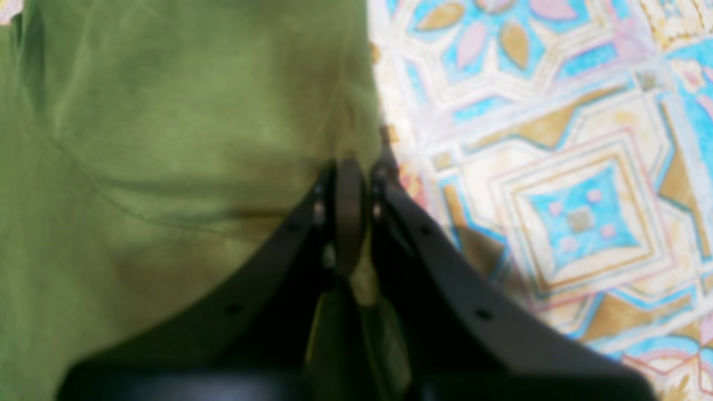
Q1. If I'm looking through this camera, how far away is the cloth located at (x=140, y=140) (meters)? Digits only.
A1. 0.129

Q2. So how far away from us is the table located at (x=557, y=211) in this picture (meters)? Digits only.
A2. 0.111

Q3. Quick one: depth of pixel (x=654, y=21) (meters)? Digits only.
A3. 0.109

